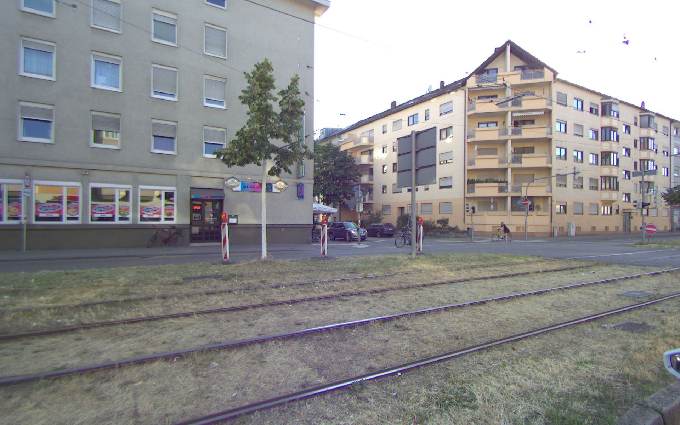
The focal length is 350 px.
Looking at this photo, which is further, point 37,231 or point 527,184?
point 527,184

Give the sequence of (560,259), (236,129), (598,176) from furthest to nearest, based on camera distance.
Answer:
(598,176) > (560,259) > (236,129)

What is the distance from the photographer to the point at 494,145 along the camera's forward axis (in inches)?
1474

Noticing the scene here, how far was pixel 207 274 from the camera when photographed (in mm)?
7941

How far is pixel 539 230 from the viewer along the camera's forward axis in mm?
35330

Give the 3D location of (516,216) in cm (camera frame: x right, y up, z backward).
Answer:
(1735, -15, -3487)

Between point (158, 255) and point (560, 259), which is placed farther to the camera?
point (158, 255)

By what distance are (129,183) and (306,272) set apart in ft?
43.5

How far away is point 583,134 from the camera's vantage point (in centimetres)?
3952

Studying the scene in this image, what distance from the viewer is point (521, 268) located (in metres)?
9.81

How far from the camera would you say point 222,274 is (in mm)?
8046

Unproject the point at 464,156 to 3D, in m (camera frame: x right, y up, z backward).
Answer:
(12.89, 5.92, -36.75)

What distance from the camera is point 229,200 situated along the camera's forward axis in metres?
19.7

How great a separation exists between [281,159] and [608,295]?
775 centimetres

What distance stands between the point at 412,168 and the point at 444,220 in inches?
1028

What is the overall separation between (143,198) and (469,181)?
98.4 ft

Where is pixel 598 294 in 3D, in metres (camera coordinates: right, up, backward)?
(4.84, -1.45, -6.60)

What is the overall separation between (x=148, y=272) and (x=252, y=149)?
12.7 feet

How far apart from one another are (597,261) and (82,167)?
21.3 m

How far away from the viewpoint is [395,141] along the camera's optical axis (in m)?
13.1

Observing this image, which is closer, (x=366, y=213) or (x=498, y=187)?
(x=498, y=187)

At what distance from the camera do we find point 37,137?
15.4 meters

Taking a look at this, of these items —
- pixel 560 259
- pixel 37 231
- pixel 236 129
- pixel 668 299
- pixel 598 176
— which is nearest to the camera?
pixel 668 299
